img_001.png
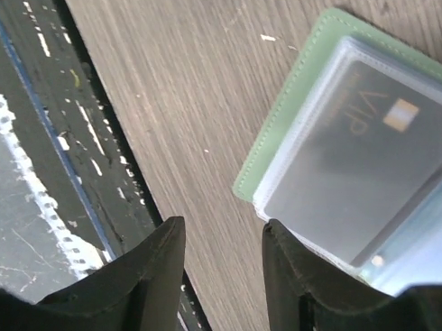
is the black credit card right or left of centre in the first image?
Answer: right
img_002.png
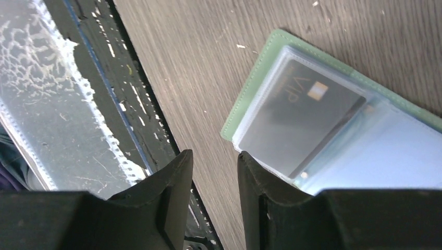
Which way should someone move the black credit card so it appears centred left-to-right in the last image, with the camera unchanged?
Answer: left
